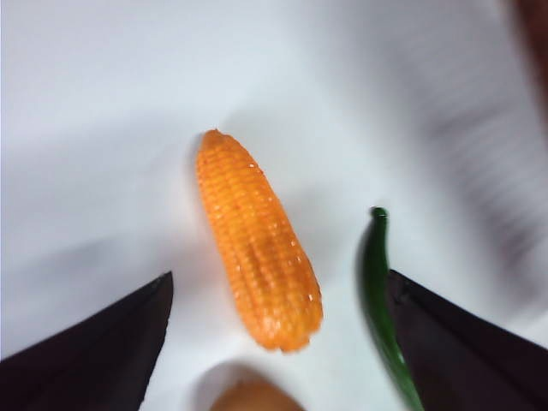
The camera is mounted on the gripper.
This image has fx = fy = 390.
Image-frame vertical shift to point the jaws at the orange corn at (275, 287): down
